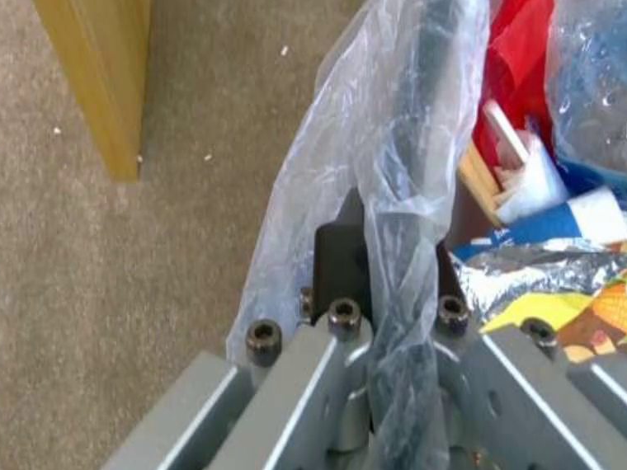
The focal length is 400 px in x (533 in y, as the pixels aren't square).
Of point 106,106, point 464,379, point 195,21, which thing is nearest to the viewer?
point 464,379

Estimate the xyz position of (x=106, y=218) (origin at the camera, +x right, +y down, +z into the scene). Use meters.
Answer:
(-0.212, -0.013, 0.424)

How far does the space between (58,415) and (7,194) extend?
6.96 inches

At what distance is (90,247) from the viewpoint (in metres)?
0.41

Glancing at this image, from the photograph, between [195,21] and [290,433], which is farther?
[195,21]

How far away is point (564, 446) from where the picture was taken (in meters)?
0.07

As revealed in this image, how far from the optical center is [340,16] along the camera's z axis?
1.839ft

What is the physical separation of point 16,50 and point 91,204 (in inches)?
6.75

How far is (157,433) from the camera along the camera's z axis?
6.9 centimetres

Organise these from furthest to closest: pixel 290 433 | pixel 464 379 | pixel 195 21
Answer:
1. pixel 195 21
2. pixel 464 379
3. pixel 290 433

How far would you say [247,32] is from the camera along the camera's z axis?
1.722 ft

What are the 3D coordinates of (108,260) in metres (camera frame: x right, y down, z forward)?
(-0.205, 0.019, 0.412)

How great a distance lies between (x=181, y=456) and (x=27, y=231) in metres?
0.43

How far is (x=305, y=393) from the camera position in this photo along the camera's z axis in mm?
75

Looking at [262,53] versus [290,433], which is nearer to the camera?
[290,433]

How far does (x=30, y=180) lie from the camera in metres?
0.42

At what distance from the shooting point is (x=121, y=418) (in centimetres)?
37.5

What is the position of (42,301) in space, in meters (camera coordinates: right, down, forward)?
(-0.255, 0.047, 0.391)

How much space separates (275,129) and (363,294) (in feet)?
1.32

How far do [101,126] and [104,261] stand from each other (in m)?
0.10

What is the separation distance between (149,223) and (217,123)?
117 millimetres

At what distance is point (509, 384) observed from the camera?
0.08 m

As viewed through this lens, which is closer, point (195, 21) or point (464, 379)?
point (464, 379)
